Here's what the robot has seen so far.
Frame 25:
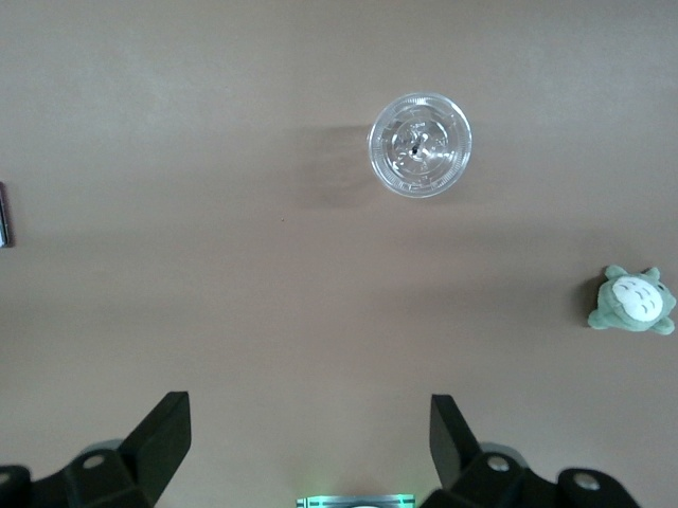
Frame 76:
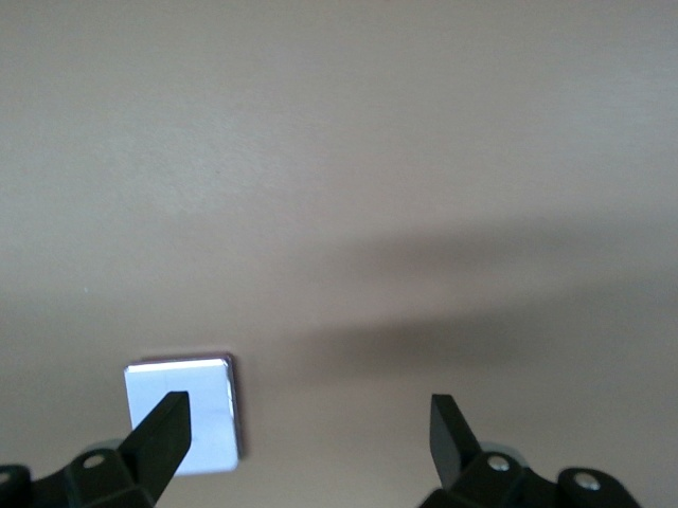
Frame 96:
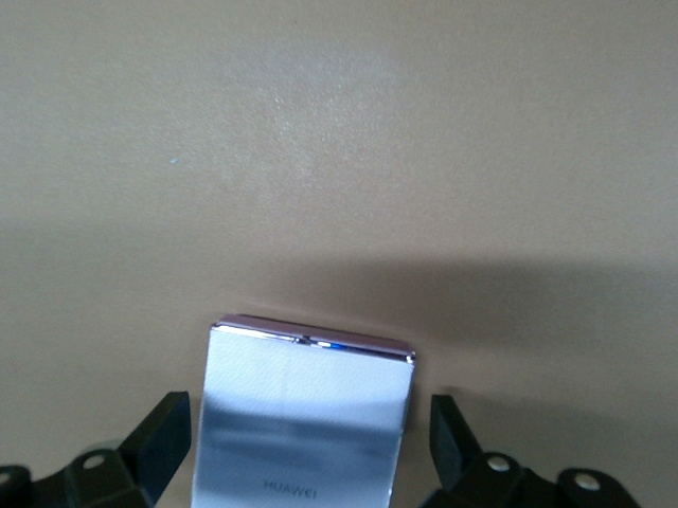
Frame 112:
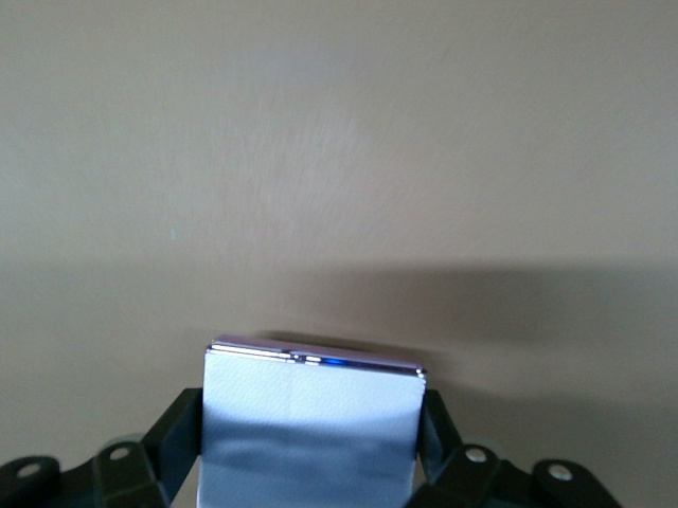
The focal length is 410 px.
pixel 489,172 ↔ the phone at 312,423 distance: 11 cm
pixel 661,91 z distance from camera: 15 cm
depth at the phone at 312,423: 13 cm
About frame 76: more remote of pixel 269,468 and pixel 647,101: Pixel 269,468
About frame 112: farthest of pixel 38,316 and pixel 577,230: Pixel 38,316
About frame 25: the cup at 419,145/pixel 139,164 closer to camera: The cup at 419,145
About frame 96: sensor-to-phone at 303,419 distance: 14 cm
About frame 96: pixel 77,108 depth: 16 cm
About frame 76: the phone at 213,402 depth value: 29 cm
